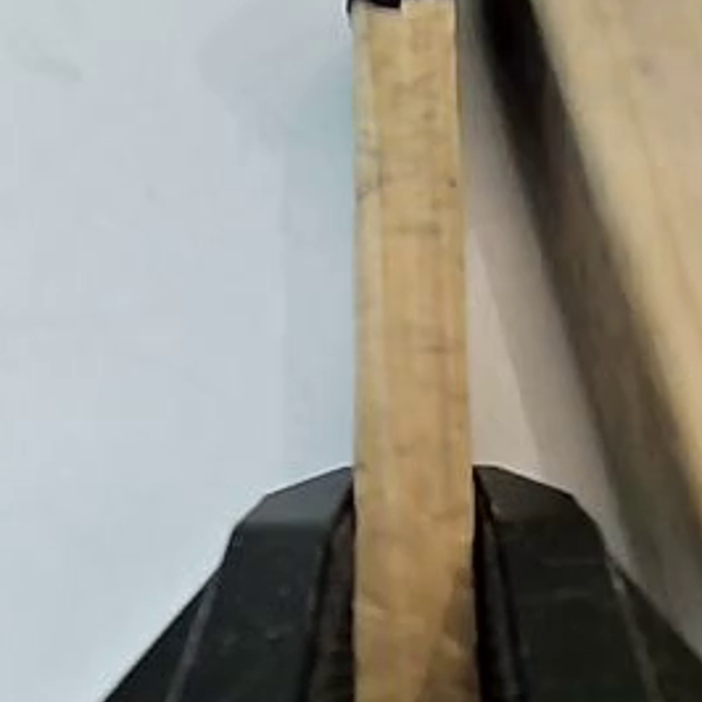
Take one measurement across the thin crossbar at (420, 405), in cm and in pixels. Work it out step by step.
True span ≈ 1.1 cm
Opposite edges: (354, 408), (467, 404)
Span in pixels = √((467 - 354)² + (408 - 404)²) = 113 px
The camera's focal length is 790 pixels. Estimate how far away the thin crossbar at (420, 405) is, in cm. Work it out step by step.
Distance from the camera = focal length × true span / span in pixels = 790 × 1.1 / 113 = 7.7 cm
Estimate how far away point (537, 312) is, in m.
0.109
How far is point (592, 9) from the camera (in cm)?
9.2
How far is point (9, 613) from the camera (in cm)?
9.7
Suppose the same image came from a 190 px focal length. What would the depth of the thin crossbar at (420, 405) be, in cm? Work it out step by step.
Distance from the camera = focal length × true span / span in pixels = 190 × 1.1 / 113 = 1.8 cm
